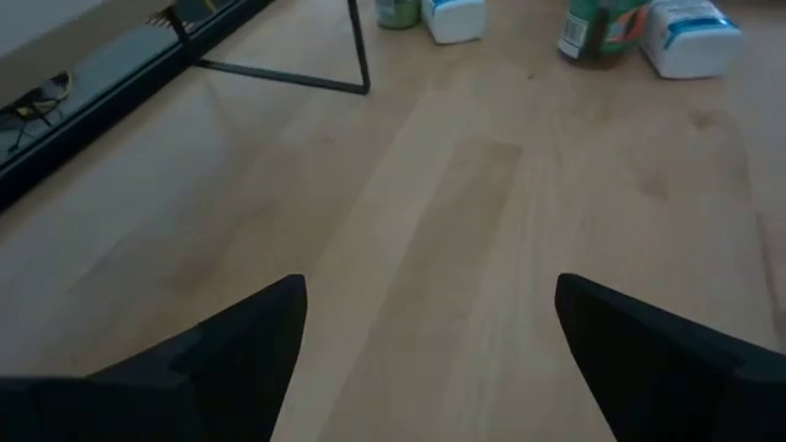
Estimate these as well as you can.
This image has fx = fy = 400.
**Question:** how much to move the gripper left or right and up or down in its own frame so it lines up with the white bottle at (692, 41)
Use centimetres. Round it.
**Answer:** 21 cm to the right, then 8 cm up

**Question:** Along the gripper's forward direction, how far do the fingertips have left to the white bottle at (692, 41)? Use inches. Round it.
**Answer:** Roughly 9 in

